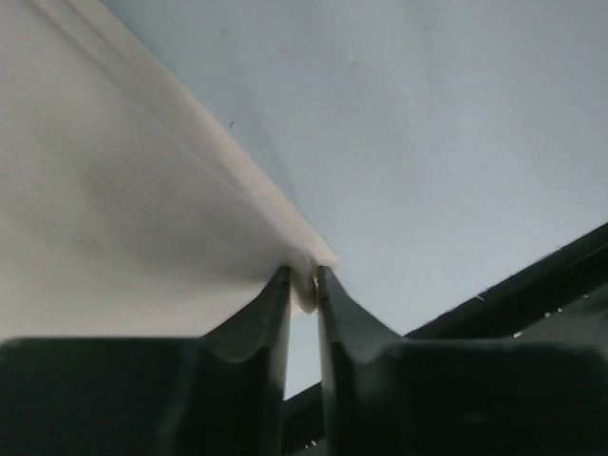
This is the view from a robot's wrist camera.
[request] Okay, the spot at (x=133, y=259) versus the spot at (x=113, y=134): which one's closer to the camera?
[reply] the spot at (x=113, y=134)
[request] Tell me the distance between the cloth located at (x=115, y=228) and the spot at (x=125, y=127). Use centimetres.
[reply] 4 centimeters
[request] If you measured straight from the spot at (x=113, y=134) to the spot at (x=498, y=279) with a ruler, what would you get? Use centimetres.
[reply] 19 centimeters
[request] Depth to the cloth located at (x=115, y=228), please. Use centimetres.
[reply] 13 centimeters
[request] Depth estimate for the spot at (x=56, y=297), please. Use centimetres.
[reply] 14 centimeters
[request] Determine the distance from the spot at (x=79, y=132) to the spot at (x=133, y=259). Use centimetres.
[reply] 5 centimeters
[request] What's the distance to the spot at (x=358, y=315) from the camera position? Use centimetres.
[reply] 10 centimeters
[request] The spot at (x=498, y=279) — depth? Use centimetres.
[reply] 19 centimeters
